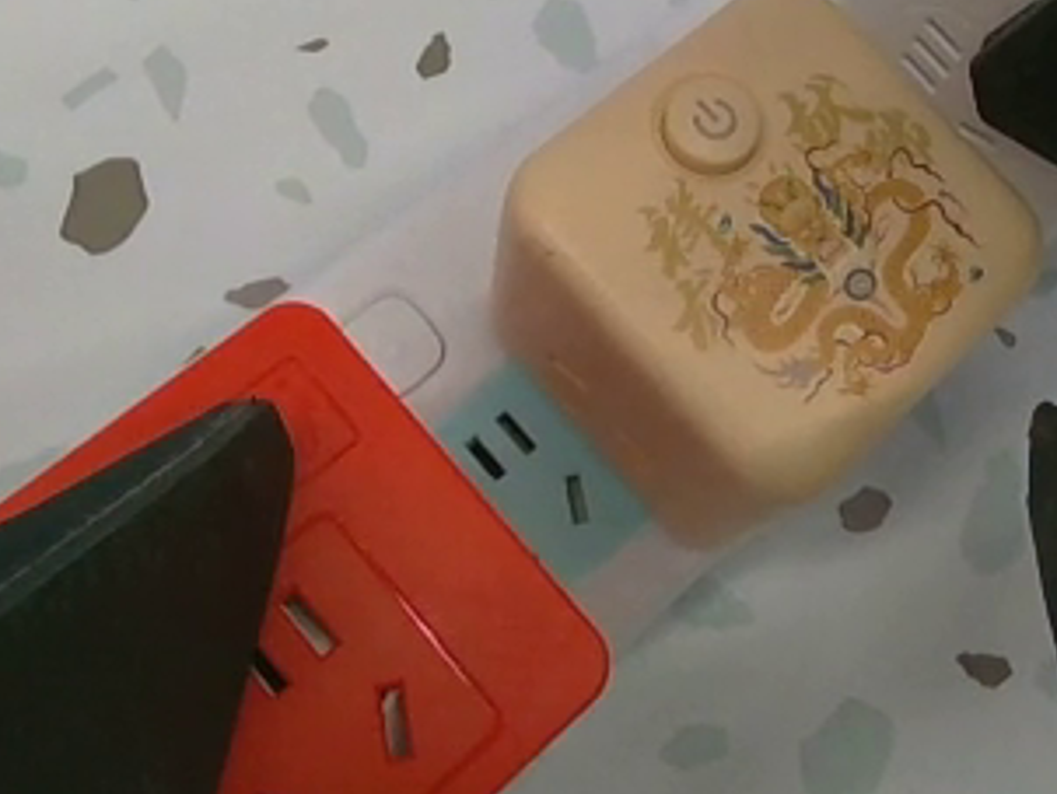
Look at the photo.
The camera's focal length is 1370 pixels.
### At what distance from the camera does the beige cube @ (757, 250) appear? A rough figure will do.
The camera is 172 mm from the beige cube @ (757, 250).

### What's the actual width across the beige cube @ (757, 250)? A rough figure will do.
I'd say 69 mm.

